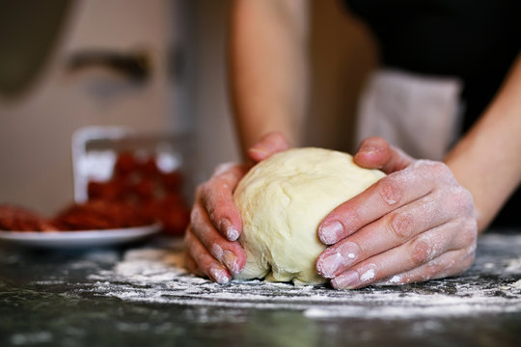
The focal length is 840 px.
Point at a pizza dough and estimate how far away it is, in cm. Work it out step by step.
Position in the image: (293, 209)
Edges: (247, 279), (332, 151)
Size in pixels = √((332 − 247)² + (279 − 151)²) = 154 px
Real size ≈ 10.2 cm
Depth = focal length × real size / size in pixels = 840 × 10.2 / 154 = 55.6 cm
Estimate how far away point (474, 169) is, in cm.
60.4
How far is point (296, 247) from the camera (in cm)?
53.9
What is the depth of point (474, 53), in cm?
79.2
